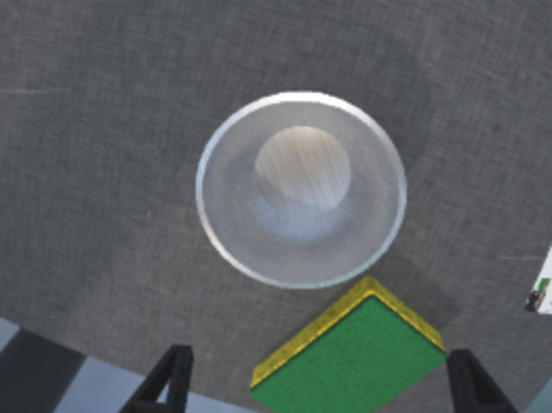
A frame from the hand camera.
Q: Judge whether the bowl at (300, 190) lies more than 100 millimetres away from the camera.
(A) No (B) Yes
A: (B) Yes
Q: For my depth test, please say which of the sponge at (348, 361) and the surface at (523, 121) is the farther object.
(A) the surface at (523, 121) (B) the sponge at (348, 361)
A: (B) the sponge at (348, 361)
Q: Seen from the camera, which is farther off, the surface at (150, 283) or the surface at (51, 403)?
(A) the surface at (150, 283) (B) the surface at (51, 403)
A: (B) the surface at (51, 403)
